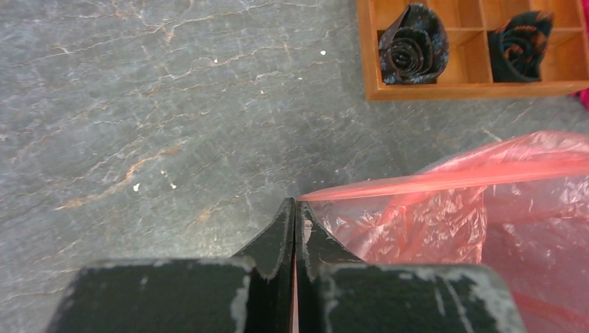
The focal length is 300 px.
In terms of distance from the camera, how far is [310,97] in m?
0.438

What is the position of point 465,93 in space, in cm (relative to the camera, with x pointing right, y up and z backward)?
(24.5, 11.0, -44.0)

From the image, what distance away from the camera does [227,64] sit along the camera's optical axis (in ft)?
1.406

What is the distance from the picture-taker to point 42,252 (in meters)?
0.371

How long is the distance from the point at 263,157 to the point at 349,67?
0.187 metres

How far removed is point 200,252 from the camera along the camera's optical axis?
394 mm

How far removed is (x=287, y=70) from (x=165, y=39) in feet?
0.582

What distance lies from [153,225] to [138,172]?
73mm

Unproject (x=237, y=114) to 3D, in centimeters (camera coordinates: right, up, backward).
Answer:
(-8.7, 7.4, -42.2)

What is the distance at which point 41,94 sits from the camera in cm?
39.3

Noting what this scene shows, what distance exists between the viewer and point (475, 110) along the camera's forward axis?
469 mm

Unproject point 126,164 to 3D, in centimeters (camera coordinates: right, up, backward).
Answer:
(-23.0, 0.4, -39.6)

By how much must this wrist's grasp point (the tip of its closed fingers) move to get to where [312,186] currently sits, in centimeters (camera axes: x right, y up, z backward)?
(2.1, -0.8, -27.4)

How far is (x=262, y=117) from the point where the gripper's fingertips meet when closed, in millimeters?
295

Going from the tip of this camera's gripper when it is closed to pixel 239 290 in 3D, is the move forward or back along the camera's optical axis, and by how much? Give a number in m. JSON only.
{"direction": "back", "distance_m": 0.117}

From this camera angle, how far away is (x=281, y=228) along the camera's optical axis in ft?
0.334

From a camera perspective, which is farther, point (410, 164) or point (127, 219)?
point (410, 164)

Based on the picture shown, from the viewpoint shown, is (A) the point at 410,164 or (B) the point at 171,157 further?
(A) the point at 410,164

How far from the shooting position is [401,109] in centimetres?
45.3

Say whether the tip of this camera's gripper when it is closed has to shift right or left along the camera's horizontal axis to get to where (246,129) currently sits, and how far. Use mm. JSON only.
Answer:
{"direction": "left", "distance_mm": 72}

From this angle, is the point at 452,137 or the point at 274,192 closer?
the point at 274,192

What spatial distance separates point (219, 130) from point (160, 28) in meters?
0.171

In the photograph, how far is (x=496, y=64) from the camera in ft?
1.376

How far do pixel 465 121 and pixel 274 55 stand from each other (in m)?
0.310

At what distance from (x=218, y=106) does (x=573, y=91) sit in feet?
1.818
